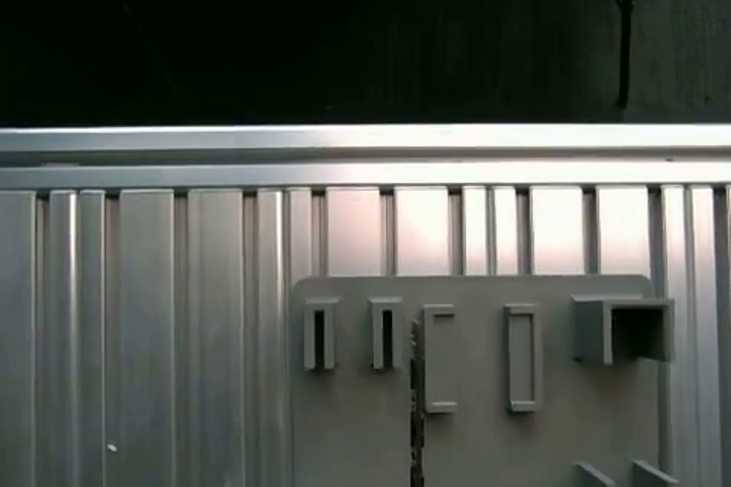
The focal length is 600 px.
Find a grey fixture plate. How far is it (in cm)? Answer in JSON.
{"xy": [547, 446], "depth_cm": 33.8}
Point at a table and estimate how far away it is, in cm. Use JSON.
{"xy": [124, 372], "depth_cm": 33.8}
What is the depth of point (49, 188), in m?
0.339
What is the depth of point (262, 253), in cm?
34.3
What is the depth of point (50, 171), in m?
0.339
